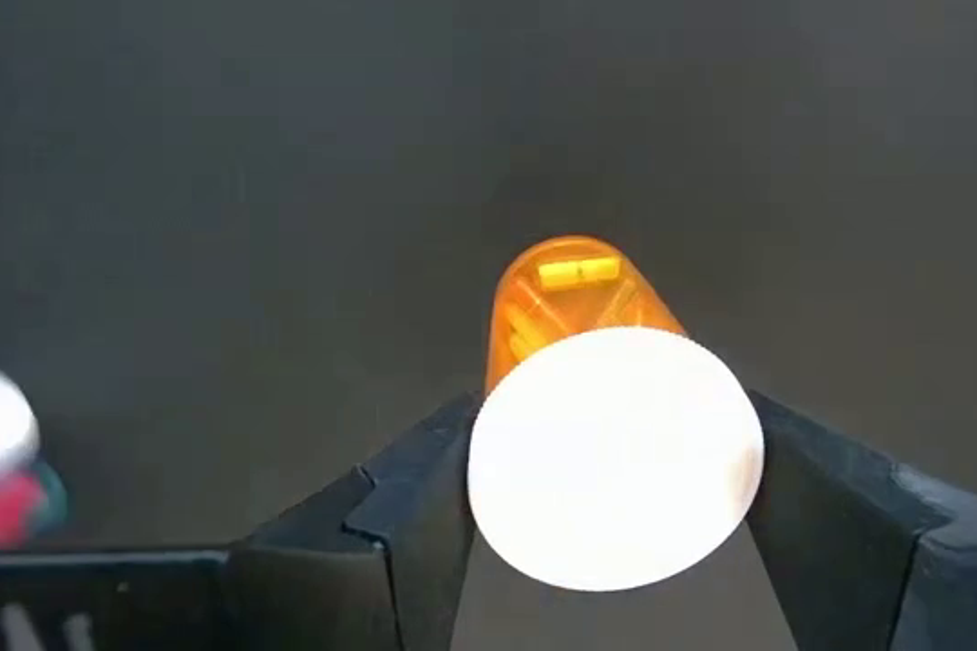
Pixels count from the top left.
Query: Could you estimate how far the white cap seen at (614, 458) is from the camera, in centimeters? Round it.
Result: Estimated at 8cm.
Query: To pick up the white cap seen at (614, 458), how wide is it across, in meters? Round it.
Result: It measures about 0.04m.
